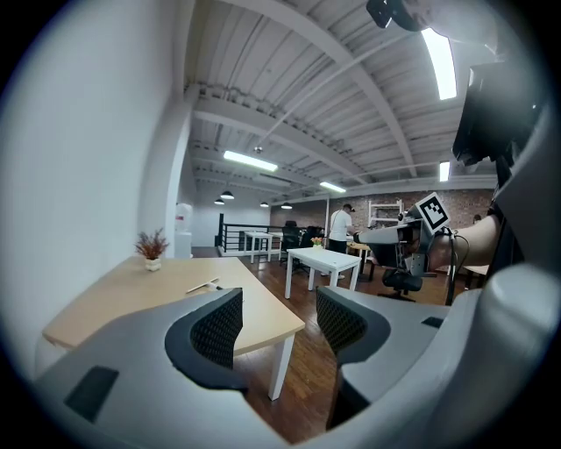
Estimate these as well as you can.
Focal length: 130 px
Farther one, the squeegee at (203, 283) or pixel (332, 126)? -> Pixel (332, 126)
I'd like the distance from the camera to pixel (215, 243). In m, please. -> 5.66 meters
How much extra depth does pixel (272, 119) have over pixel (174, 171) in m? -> 0.66 meters
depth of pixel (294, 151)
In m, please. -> 3.11 meters
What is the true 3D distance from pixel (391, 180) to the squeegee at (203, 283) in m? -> 5.90 meters
